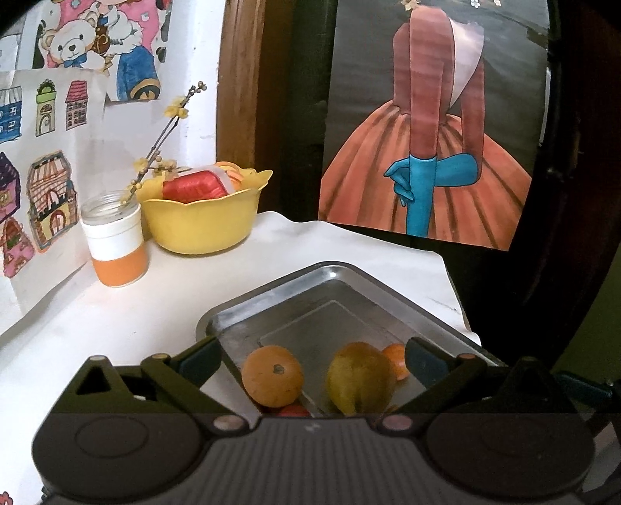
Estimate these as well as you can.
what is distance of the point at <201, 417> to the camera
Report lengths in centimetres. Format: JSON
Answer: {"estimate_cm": 6.1}
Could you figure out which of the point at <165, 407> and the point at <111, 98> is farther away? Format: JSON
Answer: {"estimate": "point at <111, 98>"}
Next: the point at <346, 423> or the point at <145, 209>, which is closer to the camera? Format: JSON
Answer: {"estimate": "point at <346, 423>"}
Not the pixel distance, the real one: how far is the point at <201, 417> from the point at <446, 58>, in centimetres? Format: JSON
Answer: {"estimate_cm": 79.4}
